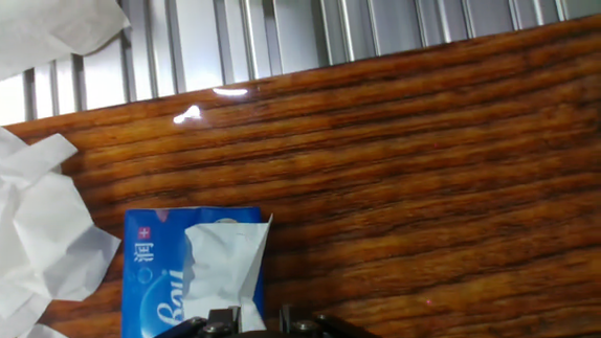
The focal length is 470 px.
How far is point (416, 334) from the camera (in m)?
0.356
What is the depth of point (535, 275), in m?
0.361
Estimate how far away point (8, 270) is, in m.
0.333
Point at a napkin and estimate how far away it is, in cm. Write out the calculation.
Location: (222, 267)
Endpoints: (184, 270), (258, 274)
Apparent span = sqrt((258 - 184)**2 + (274 - 270)**2) = 74 px
Actual span ~ 4.9 cm
Depth = focal length * actual span / apparent span = 470 * 4.9 / 74 = 31.1 cm
